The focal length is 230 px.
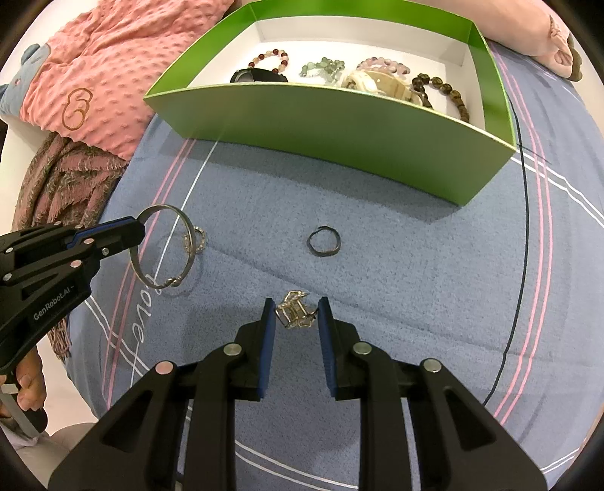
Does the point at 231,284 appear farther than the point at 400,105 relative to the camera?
Yes

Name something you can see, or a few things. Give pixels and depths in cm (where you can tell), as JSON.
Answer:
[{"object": "silver charm", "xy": [295, 315], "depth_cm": 11.5}, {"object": "green box", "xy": [340, 124], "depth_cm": 11.7}, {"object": "silver bangle", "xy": [165, 247]}]

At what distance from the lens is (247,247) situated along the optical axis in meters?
0.163

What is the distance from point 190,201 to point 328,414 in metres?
0.200

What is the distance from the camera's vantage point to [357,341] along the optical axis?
85 mm

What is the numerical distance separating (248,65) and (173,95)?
13.5 centimetres

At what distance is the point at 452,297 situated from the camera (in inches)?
4.89

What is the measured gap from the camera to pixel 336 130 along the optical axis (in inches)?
4.88

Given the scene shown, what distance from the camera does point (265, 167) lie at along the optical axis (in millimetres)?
177

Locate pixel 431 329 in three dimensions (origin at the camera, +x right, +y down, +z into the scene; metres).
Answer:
(0.084, 0.053, 0.123)

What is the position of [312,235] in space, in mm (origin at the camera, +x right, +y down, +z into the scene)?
(10, -7, 155)

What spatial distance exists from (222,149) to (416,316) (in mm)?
207

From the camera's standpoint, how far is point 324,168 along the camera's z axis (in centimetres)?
16.5

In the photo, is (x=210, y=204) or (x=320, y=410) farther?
(x=210, y=204)

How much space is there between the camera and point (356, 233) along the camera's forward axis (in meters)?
0.149

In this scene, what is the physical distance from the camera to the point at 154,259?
7.19 inches

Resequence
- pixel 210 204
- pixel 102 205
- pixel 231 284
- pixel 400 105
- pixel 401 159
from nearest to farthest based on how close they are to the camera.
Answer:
pixel 400 105, pixel 401 159, pixel 231 284, pixel 210 204, pixel 102 205

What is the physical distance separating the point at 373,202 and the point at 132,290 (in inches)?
8.96
